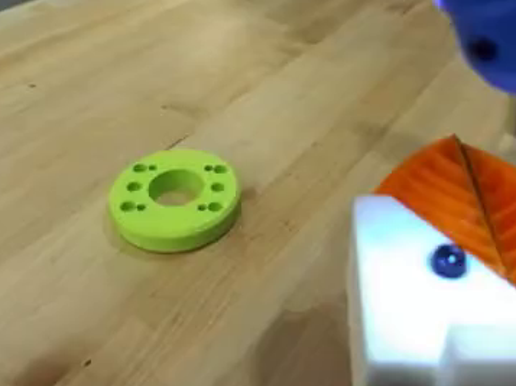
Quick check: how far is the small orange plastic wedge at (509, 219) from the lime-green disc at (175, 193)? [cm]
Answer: 30.2 cm
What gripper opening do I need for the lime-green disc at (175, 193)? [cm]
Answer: 8.7 cm
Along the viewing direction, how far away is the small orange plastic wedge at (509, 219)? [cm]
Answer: 13.8 cm
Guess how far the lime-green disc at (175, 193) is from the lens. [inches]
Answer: 15.5 in
